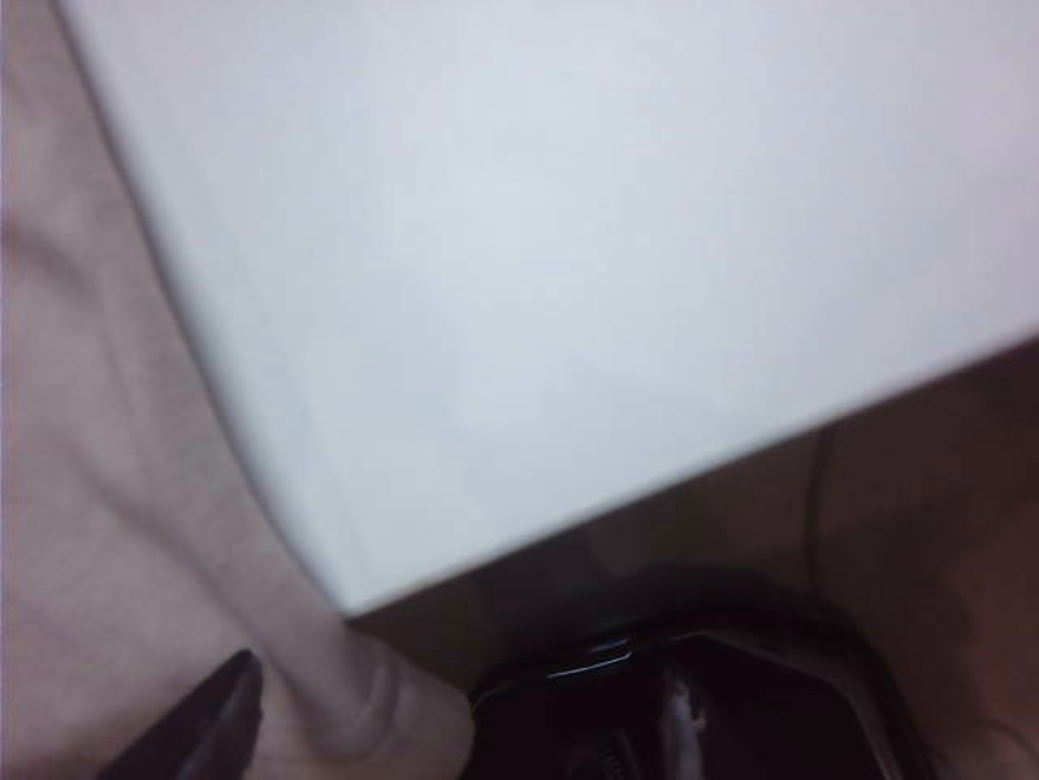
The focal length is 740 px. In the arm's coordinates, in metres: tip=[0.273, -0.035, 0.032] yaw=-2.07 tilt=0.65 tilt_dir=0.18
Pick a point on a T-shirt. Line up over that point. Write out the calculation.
T-shirt: at (382, 715)
Spot straight below the gripper: (482, 658)
Offset right in the image ~ -0.020 m
Offset up in the image ~ -0.015 m
Image right, in the arm's axes = (cos(yaw), sin(yaw)) = (cos(-2.07), sin(-2.07)) = (-0.479, -0.878)
Image up, in the arm's axes = (-sin(yaw), cos(yaw)) = (0.878, -0.479)
Move = offset right * image right + offset up * image up = -0.020 * (-0.479, -0.878) + (-0.015) * (0.878, -0.479) = (-0.004, 0.025) m
Goal = tip + move = (0.273, -0.035) + (-0.004, 0.025) = (0.269, -0.010) m
Distance to move = sqrt((-0.004)**2 + 0.025**2) = 0.025 m
Lined up before moving (within 0.02 m)? 0.025 >= 0.02, so no
